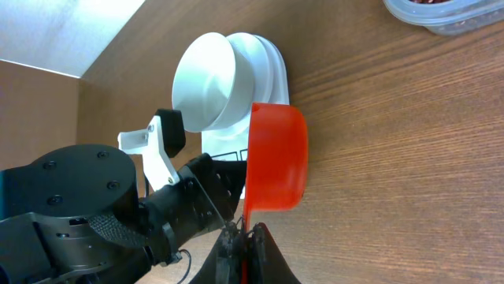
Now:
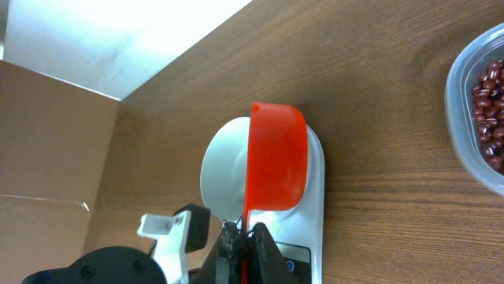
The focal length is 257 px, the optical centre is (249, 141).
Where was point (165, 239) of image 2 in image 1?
[147, 149]
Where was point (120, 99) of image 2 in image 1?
[78, 76]
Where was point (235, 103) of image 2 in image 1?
hidden
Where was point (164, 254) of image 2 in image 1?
[146, 164]
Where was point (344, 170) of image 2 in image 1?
[303, 70]
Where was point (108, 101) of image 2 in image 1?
[65, 79]
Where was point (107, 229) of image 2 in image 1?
hidden
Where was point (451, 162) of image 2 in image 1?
[390, 34]
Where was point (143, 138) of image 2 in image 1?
[111, 106]
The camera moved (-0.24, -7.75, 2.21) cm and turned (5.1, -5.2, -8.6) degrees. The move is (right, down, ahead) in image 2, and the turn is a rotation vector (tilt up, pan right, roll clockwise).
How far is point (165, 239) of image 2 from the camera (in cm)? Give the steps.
Match in image 1: (147, 149)
Lens distortion: small
Without the rotation = (147, 149) rotated by (-5.1, 5.2, 8.6) degrees = (171, 158)
Disparity in y = 158 - 239 = -81 px
Pixels from centre = 158 - 141 = 17 px
Depth = (focal length * move down - pixels from centre * move ahead) / disparity = (257 * (-7.75) - 17 * 2.21) / (-81) = (-1991.75 - 37.57) / (-81) = -2029.32 / (-81) = 25.1 cm
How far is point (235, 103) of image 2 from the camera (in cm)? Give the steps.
Match in image 1: hidden, so can't triangulate
Depth by eye ~ 46.9 cm
